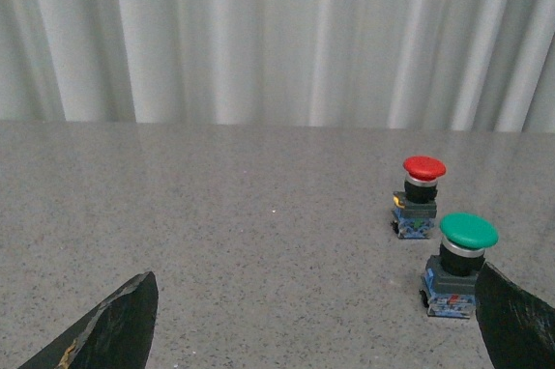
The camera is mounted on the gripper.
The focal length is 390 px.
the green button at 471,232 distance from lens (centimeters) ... 25.4
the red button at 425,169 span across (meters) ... 0.036
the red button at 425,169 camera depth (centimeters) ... 34.1
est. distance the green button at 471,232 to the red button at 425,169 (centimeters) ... 10.0
